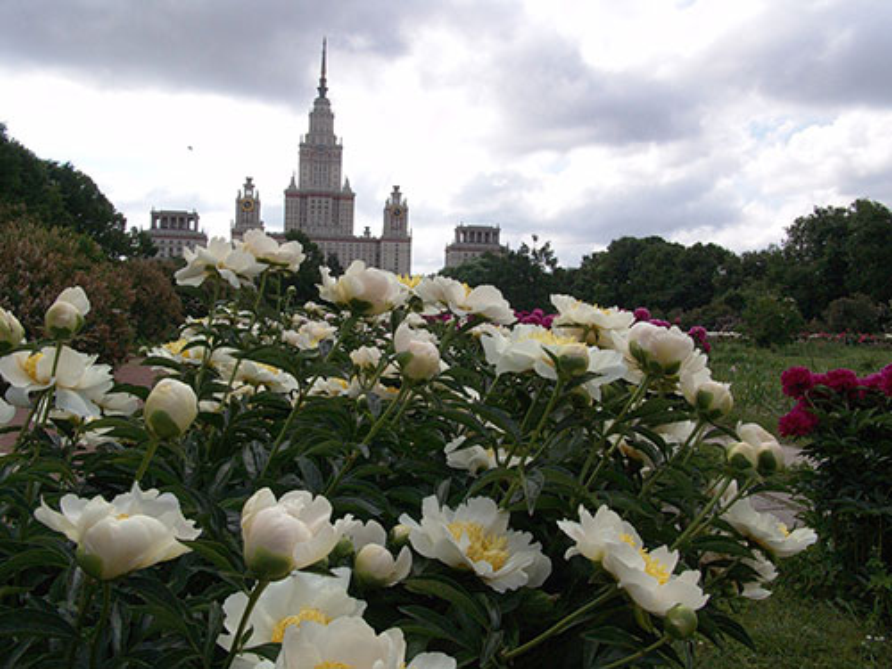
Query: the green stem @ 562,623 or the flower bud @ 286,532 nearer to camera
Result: That would be the flower bud.
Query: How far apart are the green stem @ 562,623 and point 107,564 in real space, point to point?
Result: The distance is about 0.396m.
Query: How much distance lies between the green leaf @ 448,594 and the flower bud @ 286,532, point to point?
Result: My estimate is 0.214m.
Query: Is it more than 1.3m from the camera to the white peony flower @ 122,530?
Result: no
